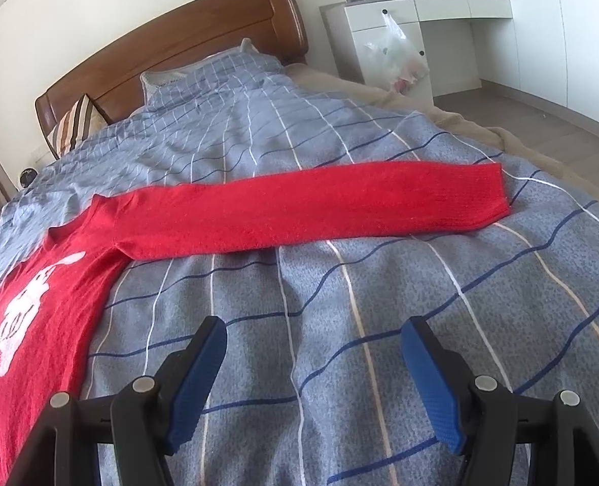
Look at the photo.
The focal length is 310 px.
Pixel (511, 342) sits 9.6 cm from the camera.
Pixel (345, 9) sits 119.8 cm from the camera.
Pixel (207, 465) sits 11.1 cm from the camera.
